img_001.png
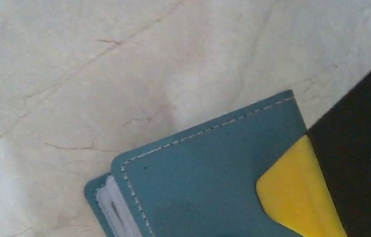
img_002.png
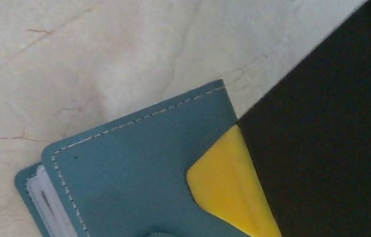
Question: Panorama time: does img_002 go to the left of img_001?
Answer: no

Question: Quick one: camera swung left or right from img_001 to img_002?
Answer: right

